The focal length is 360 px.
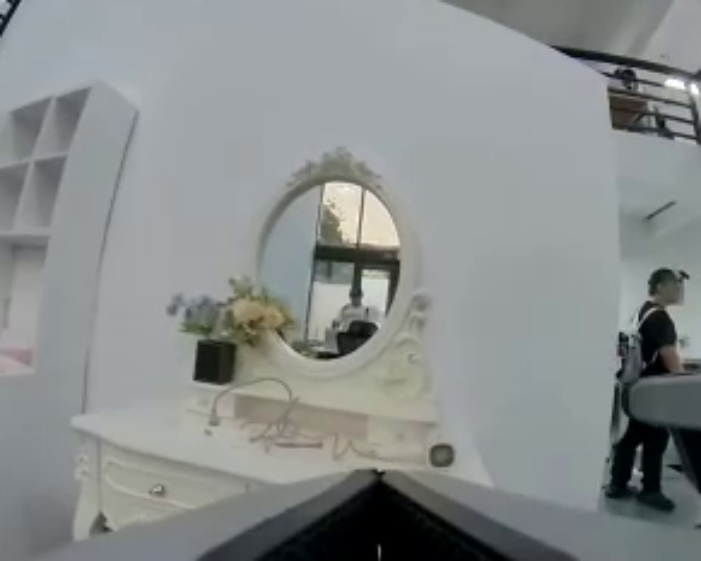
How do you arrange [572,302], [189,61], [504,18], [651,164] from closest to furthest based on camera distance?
[572,302]
[189,61]
[651,164]
[504,18]

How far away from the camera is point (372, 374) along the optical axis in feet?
3.47

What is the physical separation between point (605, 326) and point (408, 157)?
83.8 cm

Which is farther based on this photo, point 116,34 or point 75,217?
point 116,34

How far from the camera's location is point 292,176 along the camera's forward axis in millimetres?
1174

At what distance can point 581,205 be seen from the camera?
3.394ft

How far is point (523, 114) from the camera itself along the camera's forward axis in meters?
1.11

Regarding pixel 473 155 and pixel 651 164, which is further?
pixel 651 164

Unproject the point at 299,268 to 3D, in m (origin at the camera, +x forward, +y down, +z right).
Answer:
(1.223, -0.041, -0.171)

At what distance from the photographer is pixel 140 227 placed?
1.37m

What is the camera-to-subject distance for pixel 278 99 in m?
1.31

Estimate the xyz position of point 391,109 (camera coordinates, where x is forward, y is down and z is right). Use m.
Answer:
(1.198, -0.599, 0.136)

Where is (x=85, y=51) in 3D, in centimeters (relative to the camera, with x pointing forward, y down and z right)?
(167.2, -132.0, -154.0)

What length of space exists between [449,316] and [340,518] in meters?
1.02

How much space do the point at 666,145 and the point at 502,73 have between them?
2.87 m

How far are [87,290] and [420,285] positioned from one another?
1.32 metres

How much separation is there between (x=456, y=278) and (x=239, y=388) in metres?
0.73

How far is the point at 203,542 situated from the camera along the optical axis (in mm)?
61

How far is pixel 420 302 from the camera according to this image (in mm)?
1053

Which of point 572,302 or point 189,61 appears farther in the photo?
point 189,61

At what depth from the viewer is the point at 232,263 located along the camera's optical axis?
1238 millimetres

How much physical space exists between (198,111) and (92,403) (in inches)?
50.68

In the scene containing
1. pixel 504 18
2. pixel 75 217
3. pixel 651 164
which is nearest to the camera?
pixel 75 217
